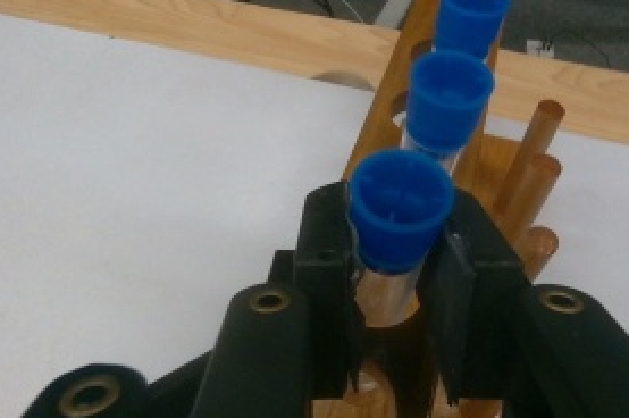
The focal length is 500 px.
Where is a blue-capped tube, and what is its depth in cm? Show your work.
Position in the image: (450, 80)
Edge pixels: (410, 90), (475, 122)
Size in pixels = √((475 − 410)² + (122 − 90)²) = 72 px
Physical size ≈ 1.2 cm
Depth = focal length × physical size ÷ size in pixels = 500 × 1.2 ÷ 72 = 8.3 cm
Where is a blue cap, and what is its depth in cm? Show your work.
Position in the image: (403, 194)
Edge pixels: (401, 151), (401, 271)
Size in pixels = 271 − 151 = 120 px
Physical size ≈ 2.1 cm
Depth = focal length × physical size ÷ size in pixels = 500 × 2.1 ÷ 120 = 8.8 cm
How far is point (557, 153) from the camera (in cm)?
25.8
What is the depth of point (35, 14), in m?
0.38
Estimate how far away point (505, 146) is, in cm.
23.9
